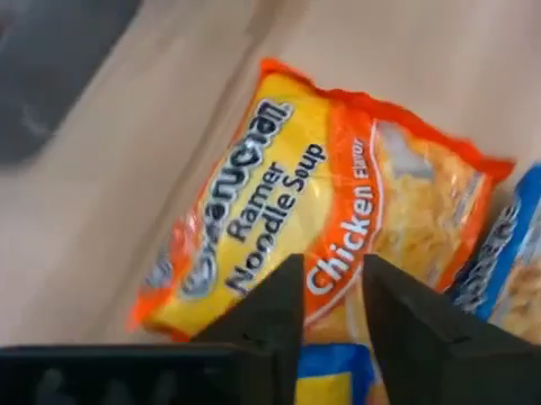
Give the depth of pixel (x=424, y=97) relative to the camera.
175 mm
Give the depth of pixel (x=514, y=173) relative to the camera.
167 mm
Give the depth of pixel (x=521, y=95) relative to the camera.
175 mm
Give the depth of pixel (x=209, y=336) relative to the camera.
61 mm
Give the depth of pixel (x=466, y=178) relative to the camera.
148 mm
Give the depth of pixel (x=475, y=216) relative to the camera.
142 mm
